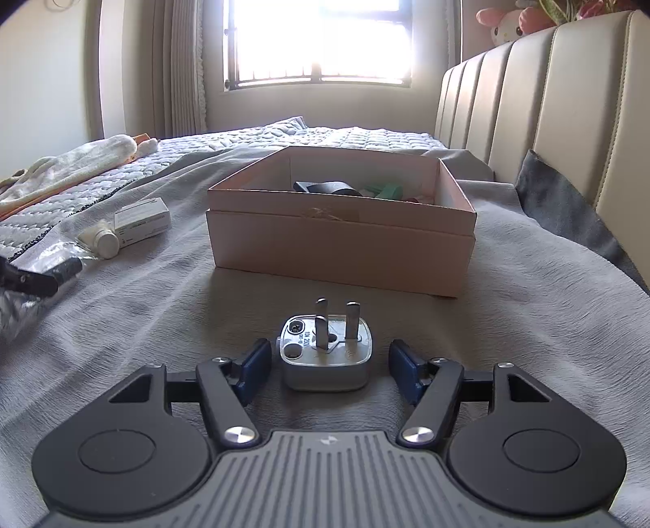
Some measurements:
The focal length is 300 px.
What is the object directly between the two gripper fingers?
a plug adapter
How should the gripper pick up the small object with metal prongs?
Grip the sides of its body, not the prongs
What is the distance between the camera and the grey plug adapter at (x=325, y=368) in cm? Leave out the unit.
11.9
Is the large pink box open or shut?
The pink box is open at the top.
